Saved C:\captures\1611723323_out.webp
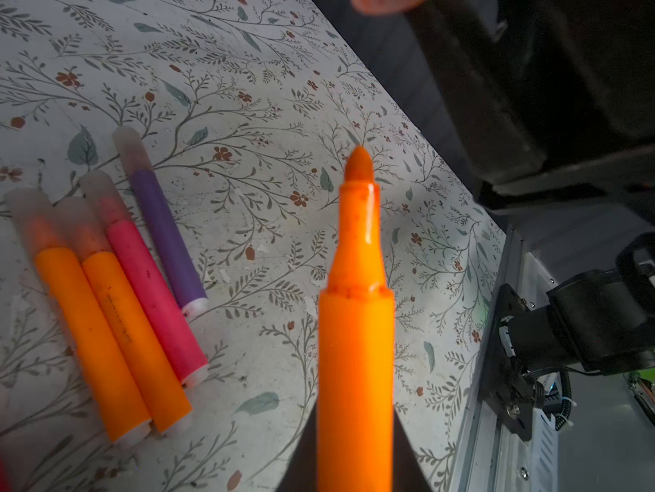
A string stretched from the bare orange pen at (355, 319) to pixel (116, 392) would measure 5.6 in.
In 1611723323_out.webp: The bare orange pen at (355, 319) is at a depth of 1.9 in.
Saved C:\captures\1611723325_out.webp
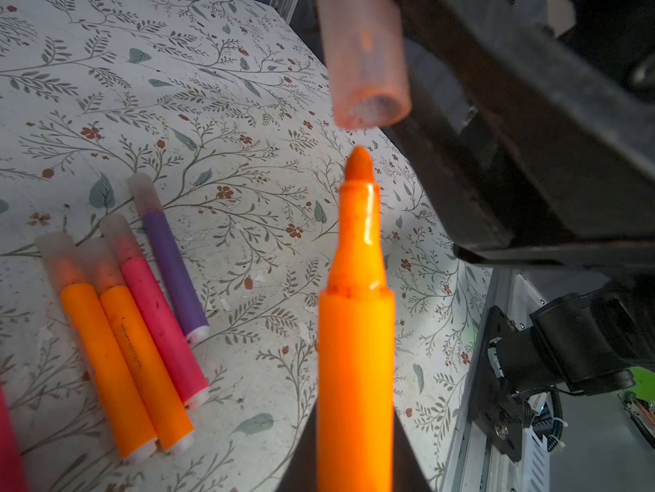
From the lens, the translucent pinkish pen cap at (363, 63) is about 2.0 in away.
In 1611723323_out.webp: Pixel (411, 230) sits 13.7 in from the camera.
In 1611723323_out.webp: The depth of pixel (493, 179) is 3.1 in.
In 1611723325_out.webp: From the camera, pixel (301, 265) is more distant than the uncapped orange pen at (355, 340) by 9.0 in.
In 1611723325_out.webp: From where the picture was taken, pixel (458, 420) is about 10.7 in away.
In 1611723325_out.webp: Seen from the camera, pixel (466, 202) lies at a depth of 2.8 in.
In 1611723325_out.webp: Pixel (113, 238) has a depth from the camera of 7.7 in.
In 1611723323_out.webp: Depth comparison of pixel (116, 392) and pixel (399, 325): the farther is pixel (399, 325).
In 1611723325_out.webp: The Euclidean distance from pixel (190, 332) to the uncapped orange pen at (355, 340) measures 6.7 in.
